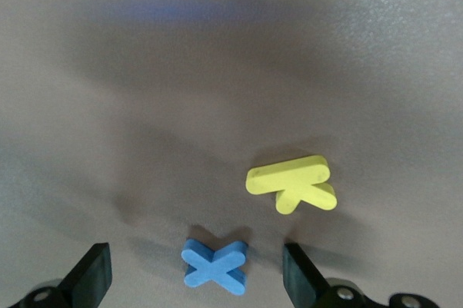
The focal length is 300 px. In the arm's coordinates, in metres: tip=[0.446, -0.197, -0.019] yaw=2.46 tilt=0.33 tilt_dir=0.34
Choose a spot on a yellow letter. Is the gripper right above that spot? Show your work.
Yellow letter: at (294, 183)
Going straight down, the gripper lands at: (198, 246)
Gap right in the picture ≈ 0.044 m
Gap up in the picture ≈ 0.057 m
Picture right, in the arm's axes = (cos(yaw), sin(yaw)) = (cos(2.46), sin(2.46)) = (-0.777, 0.630)
Picture up, in the arm's axes = (-sin(yaw), cos(yaw)) = (-0.630, -0.777)
Move = gap right × picture right + gap up × picture up = 0.044 × (-0.777, 0.630) + 0.057 × (-0.630, -0.777) = (-0.070, -0.017) m
Goal = tip + move = (0.446, -0.197) + (-0.070, -0.017) = (0.376, -0.214) m
Distance to move = √((-0.070)² + (-0.017)²) = 0.072 m
Lined up (within 0.02 m)? 0.072 ≥ 0.02, so no
